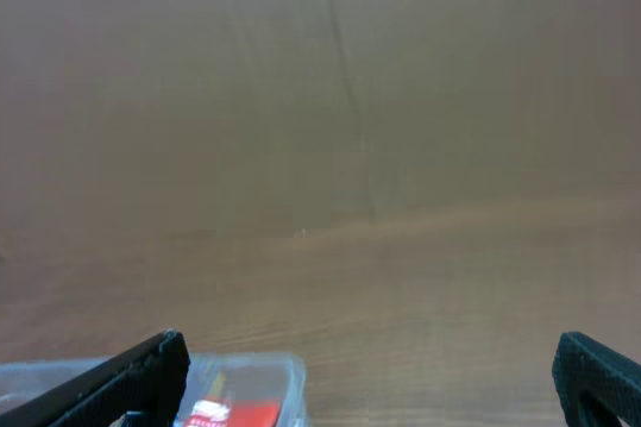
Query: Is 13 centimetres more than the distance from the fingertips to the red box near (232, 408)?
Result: No
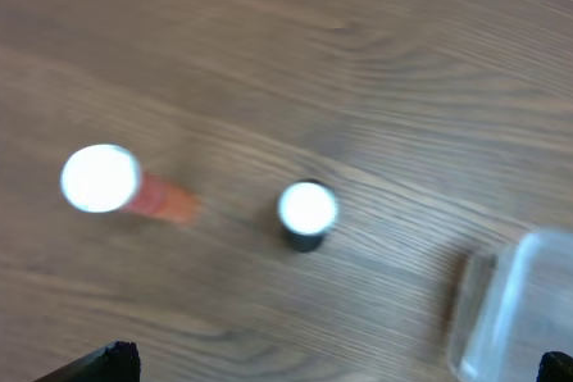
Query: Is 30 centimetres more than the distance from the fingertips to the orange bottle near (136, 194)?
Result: Yes
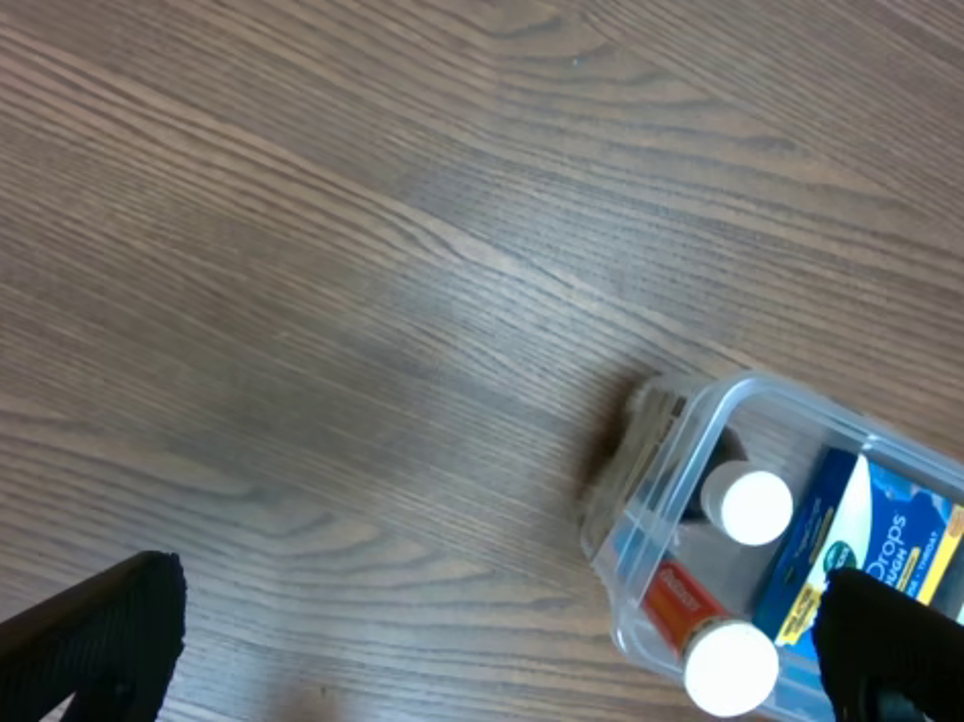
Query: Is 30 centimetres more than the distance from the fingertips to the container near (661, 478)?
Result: Yes
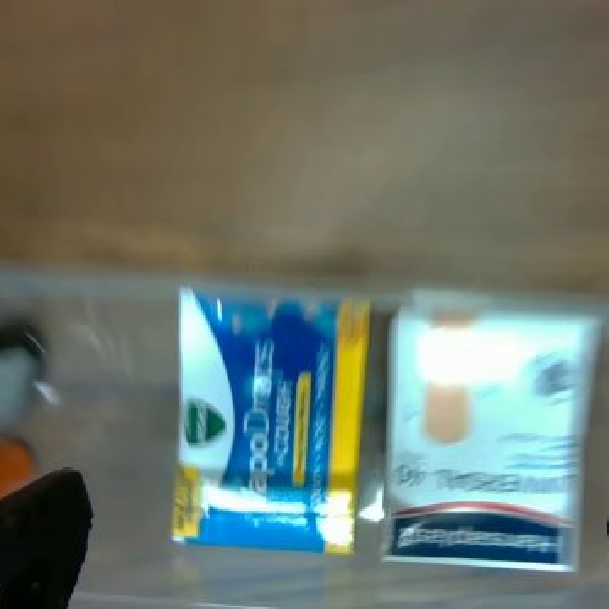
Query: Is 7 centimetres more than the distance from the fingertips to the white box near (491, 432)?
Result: No
